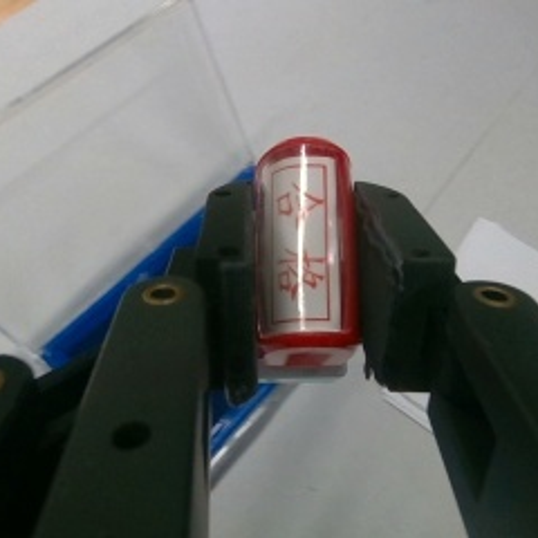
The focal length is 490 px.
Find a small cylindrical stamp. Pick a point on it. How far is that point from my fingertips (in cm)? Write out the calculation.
Where the fingertips would meet: pixel (290, 248), depth ≈ 10.8 cm
Small cylindrical stamp: pixel (305, 274), depth ≈ 10.0 cm
Ahead = object depth - fingertip depth = 10.0 - 10.8 = -0.8 cm
Right of the fingertips ≈ 0.3 cm
Down from the fingertips ≈ 0.6 cm
Straight-line distance = √(ahead² + right² + down²) = √((-0.8)² + 0.3² + 0.6²) = 1.0 cm
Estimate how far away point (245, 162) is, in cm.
26.5
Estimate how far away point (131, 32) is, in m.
0.178
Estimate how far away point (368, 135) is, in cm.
27.3
